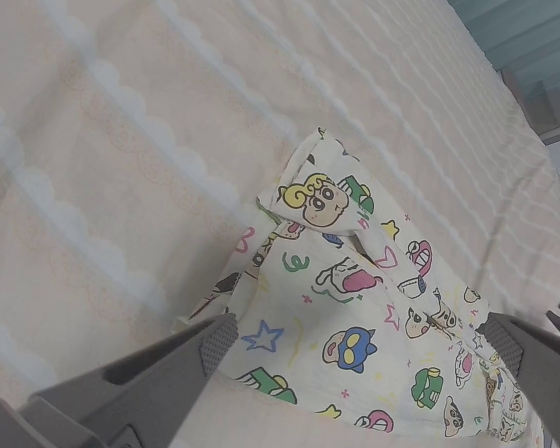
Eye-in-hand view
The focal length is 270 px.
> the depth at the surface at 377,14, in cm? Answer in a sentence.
The surface at 377,14 is at a depth of 33.9 centimeters.
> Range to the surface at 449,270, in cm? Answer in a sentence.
From the lens, the surface at 449,270 is about 28.5 centimeters away.
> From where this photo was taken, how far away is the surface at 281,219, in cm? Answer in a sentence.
Relative to the camera, the surface at 281,219 sits at a depth of 20.0 centimeters.
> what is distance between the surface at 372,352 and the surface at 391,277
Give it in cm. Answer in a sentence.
A string stretched from the surface at 372,352 to the surface at 391,277 would measure 6.7 centimeters.
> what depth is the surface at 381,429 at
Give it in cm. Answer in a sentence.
The surface at 381,429 has a depth from the camera of 19.6 centimeters.
